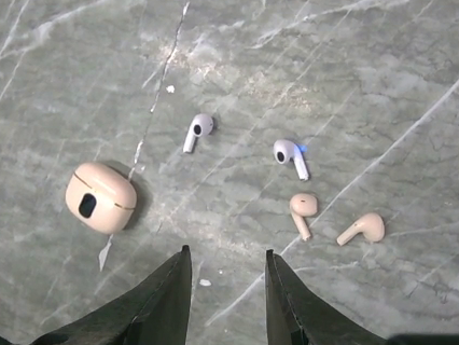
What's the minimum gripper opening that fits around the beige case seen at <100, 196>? 0.052 meters, roughly.
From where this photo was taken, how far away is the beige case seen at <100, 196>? 0.303 meters.
